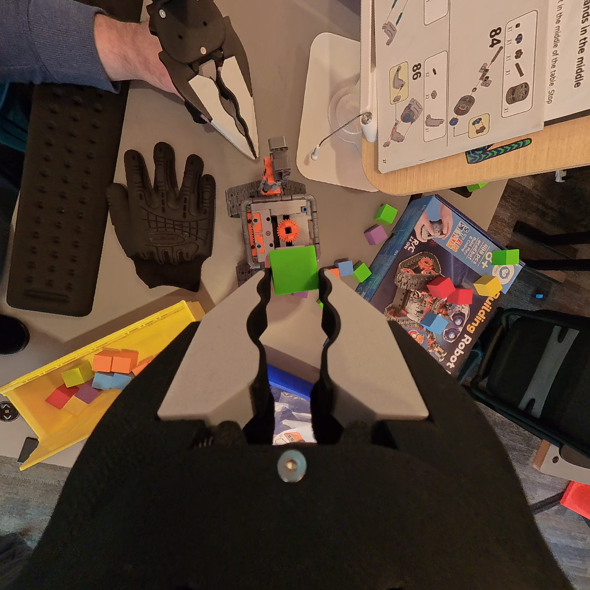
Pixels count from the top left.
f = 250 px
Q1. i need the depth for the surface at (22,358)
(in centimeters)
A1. 39.0

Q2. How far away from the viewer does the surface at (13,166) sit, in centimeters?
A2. 53.6

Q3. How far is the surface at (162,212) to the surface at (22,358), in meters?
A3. 0.322

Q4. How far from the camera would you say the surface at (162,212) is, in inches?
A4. 14.6

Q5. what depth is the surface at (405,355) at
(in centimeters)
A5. 7.9

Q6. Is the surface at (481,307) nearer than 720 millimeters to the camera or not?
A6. Yes.

